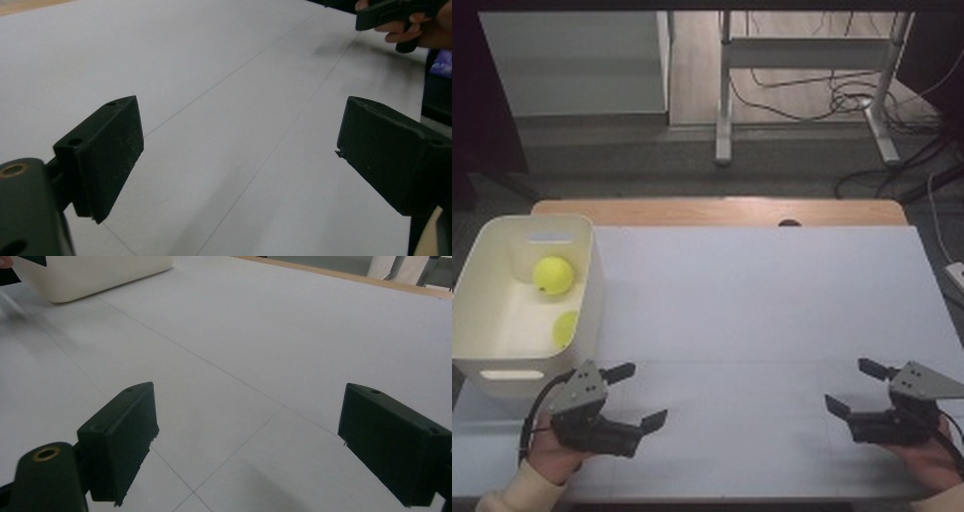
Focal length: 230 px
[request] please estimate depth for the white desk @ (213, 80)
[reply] ~26.1 cm
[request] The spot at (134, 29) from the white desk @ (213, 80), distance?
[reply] ~15.8 cm
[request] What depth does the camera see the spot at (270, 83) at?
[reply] ~27.0 cm
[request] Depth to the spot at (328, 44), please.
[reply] ~36.5 cm
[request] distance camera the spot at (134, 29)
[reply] ~32.7 cm
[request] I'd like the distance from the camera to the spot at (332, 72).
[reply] ~30.6 cm
